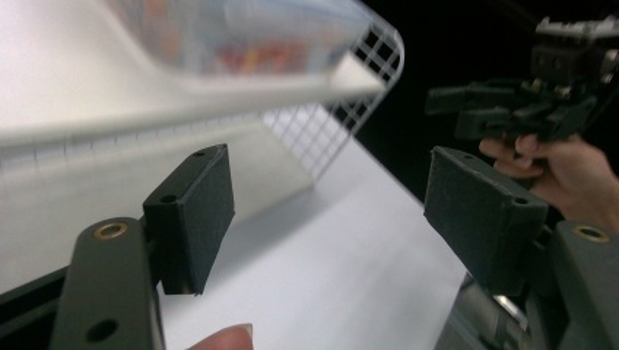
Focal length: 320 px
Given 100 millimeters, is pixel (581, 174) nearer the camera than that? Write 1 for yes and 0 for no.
0
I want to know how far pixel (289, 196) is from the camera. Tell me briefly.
Depth: 465 millimeters.
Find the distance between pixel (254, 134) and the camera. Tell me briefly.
Maybe 523 millimeters.
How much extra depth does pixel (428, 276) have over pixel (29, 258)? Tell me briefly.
Looks like 255 millimeters.
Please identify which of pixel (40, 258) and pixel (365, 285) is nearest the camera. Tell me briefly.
It looks like pixel (40, 258) is nearer.
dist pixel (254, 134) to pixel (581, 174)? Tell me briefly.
It's about 421 millimeters.
